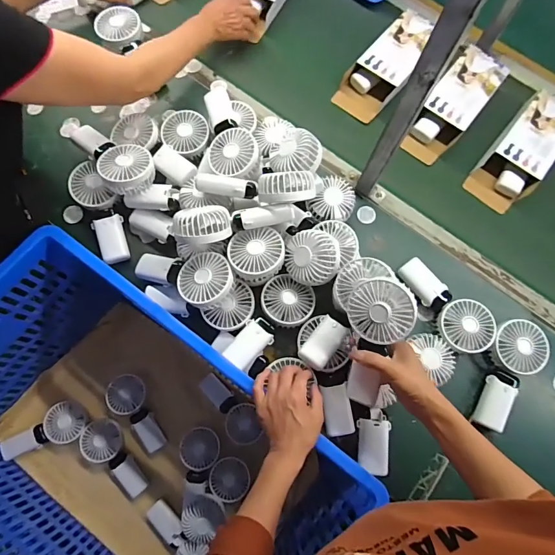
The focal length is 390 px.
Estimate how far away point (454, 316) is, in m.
0.659
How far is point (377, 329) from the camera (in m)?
0.503
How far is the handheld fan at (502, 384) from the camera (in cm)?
65.3
